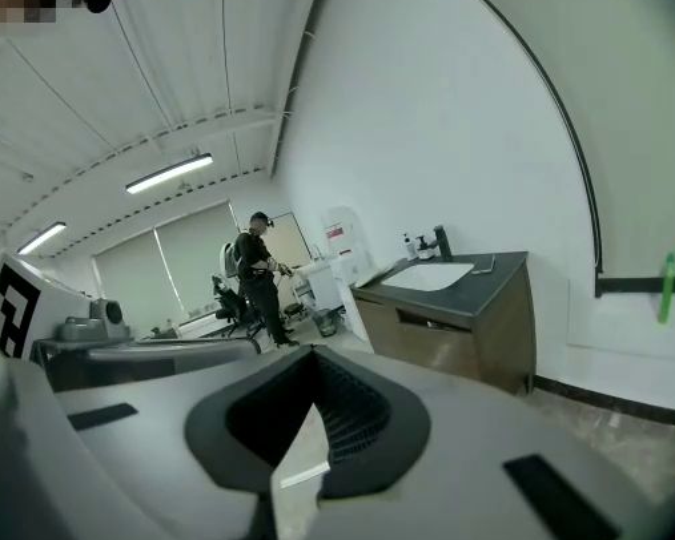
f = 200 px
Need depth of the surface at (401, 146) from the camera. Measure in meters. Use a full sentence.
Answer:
The surface at (401, 146) appears at a camera distance of 1.04 meters.
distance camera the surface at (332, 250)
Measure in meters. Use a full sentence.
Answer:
Along the camera's viewing axis, the surface at (332, 250) is 1.99 meters out.
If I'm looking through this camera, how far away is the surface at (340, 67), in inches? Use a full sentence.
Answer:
Measured from the camera, the surface at (340, 67) is 42 inches away.
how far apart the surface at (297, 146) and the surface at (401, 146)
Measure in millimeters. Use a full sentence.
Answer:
The distance from the surface at (297, 146) to the surface at (401, 146) is 1800 millimeters.
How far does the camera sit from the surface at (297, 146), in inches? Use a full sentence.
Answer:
The surface at (297, 146) has a depth from the camera of 91 inches.
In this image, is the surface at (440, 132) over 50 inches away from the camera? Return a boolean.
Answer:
False
